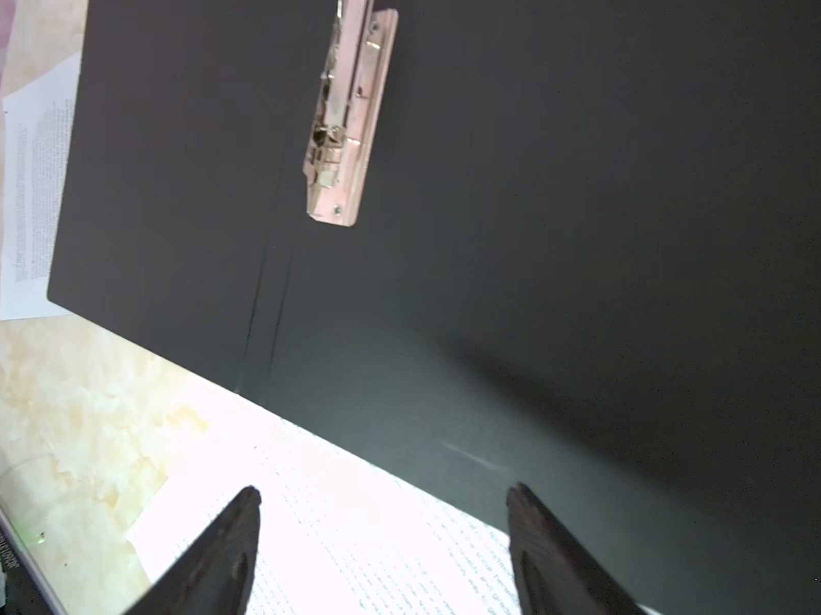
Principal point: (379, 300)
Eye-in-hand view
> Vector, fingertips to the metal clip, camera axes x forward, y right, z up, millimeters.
(62, -9, 156)
